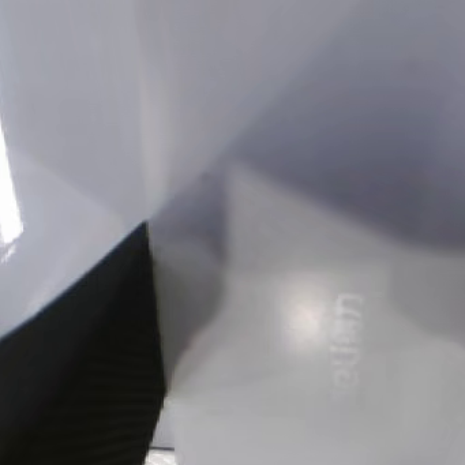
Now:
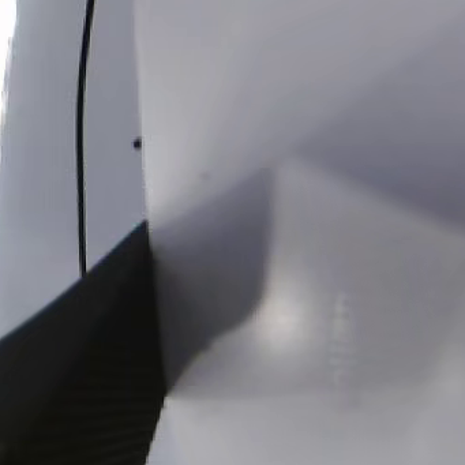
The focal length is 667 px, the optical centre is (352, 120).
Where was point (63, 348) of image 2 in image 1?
on the gripper
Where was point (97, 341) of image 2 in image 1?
on the gripper
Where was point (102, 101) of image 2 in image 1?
out of view
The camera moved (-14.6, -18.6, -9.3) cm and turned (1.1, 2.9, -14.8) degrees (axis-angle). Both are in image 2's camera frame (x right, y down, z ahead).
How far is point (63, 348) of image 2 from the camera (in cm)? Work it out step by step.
In image 1: it moves with the camera, so can't triangulate
Depth by eye ≈ 7.7 cm
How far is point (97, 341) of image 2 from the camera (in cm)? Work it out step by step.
In image 1: it moves with the camera, so can't triangulate
Depth by eye ≈ 8.2 cm
